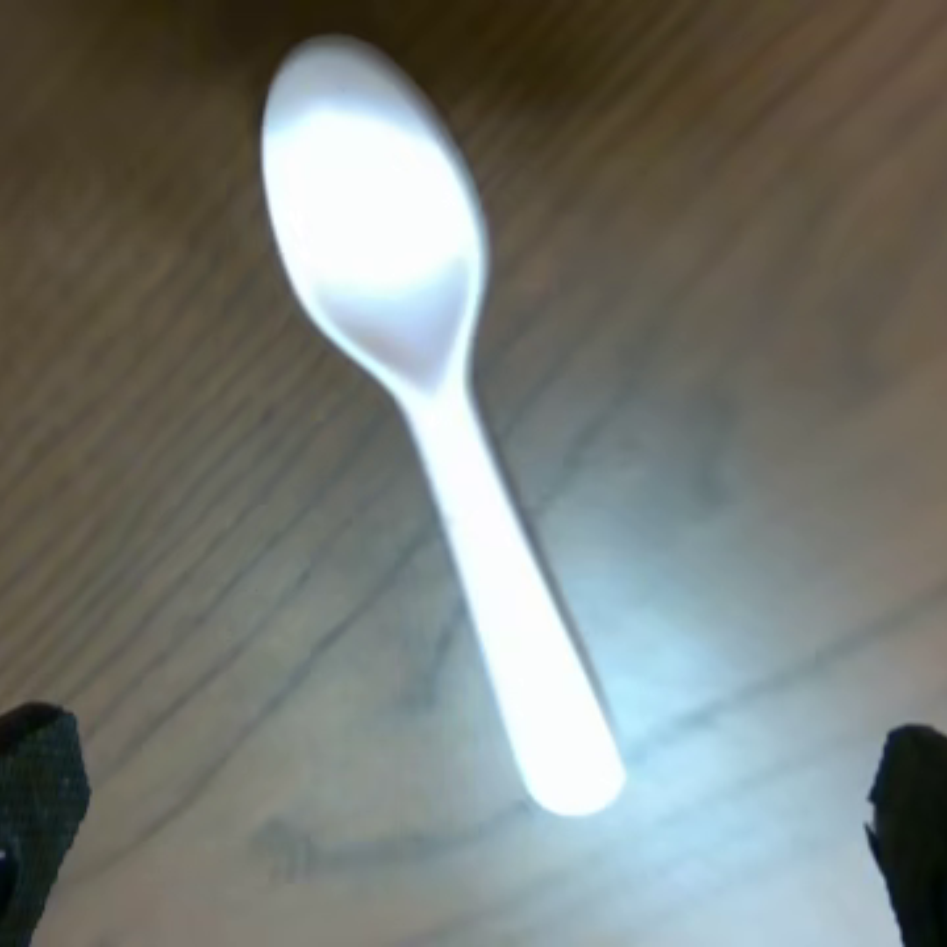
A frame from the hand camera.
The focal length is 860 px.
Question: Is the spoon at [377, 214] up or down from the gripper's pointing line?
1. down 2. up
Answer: 2

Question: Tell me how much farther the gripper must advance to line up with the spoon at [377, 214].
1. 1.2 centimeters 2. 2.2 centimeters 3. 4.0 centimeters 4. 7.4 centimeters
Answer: 4

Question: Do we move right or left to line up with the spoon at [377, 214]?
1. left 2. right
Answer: 1

